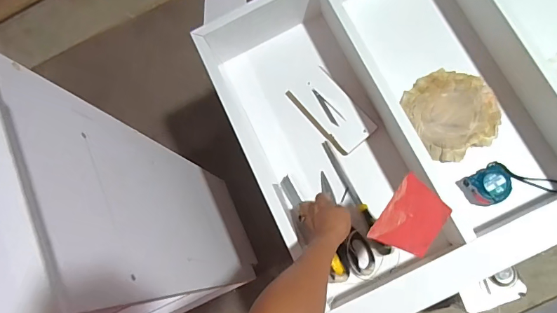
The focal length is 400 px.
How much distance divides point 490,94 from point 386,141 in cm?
22.9

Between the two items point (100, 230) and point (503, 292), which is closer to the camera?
point (100, 230)

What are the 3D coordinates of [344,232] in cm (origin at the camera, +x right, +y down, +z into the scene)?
(10.3, 11.9, 59.8)

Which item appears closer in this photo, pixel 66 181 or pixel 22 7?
pixel 66 181

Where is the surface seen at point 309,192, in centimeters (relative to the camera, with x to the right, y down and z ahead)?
(6.6, 7.4, 79.5)

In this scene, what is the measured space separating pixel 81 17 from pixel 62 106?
1.36 m

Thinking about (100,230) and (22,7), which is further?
(22,7)

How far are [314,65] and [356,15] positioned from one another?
143 mm

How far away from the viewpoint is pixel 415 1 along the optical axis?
868 millimetres

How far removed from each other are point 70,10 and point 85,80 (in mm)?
388

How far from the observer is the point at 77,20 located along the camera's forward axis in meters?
1.76

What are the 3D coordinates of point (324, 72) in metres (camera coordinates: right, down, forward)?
(0.101, -0.175, 0.844)

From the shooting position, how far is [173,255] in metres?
0.70

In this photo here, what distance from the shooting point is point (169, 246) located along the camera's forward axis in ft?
2.29

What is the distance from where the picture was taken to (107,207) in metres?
0.58

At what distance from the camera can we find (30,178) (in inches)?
17.94

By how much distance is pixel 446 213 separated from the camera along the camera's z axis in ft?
1.80

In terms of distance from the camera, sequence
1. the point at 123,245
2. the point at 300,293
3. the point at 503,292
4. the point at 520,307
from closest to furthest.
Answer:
the point at 300,293 → the point at 123,245 → the point at 503,292 → the point at 520,307

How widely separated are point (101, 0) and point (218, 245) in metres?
1.33

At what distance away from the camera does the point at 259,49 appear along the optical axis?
88.0 centimetres

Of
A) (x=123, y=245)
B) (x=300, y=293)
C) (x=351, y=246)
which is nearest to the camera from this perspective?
(x=300, y=293)

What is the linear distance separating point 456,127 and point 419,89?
0.380ft

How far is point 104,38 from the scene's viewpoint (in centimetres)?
153.2
